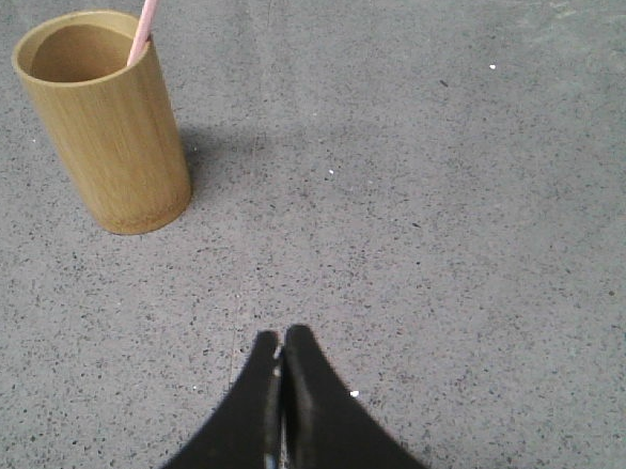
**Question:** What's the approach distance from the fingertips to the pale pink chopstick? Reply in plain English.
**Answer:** 21.8cm along the approach axis.

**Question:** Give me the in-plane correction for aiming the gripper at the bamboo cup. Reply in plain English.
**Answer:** Go 10.2cm to the left and 2.7cm up.

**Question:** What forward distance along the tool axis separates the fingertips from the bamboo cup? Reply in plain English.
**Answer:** Still 19.9cm.

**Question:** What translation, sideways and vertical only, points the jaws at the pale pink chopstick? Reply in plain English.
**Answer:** Translate 8.5cm to the left and 6.1cm up.

